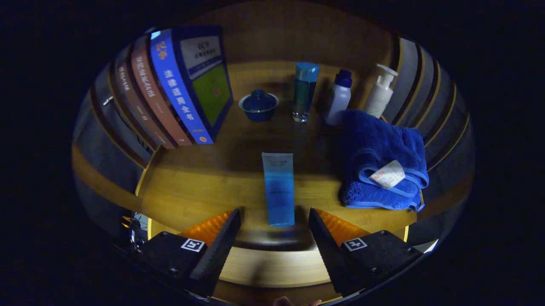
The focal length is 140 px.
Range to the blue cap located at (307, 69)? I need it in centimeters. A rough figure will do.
16
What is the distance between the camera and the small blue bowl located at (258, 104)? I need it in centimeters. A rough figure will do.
23
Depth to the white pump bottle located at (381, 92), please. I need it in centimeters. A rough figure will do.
18
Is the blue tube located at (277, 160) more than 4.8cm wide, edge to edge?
No
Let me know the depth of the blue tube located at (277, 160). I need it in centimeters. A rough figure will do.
22
